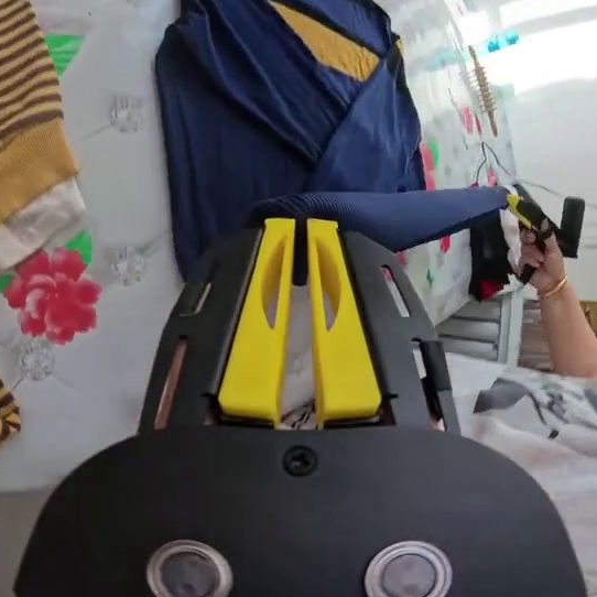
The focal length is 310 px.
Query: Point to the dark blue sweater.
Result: (270, 112)
